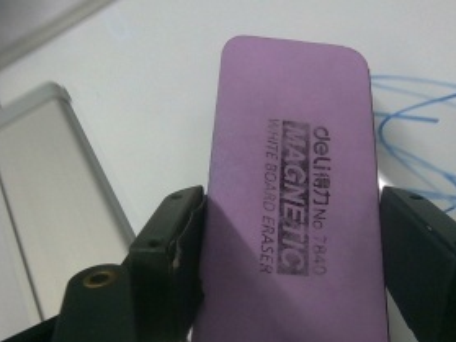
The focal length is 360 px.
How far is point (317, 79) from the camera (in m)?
0.11
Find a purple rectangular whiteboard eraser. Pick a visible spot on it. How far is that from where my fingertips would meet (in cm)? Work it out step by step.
Where the fingertips would meet: pixel (284, 216), depth ≈ 11.2 cm
Purple rectangular whiteboard eraser: pixel (291, 333), depth ≈ 8.3 cm
Forward = object depth - fingertip depth = 8.3 - 11.2 = -2.9 cm
Right of the fingertips ≈ 0.0 cm
Down from the fingertips ≈ 2.6 cm
Straight-line distance = √(forward² + right² + down²) = √((-2.9)² + 0.0² + 2.6²) = 3.9 cm
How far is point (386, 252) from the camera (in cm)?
9.1
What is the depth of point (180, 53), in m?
0.20
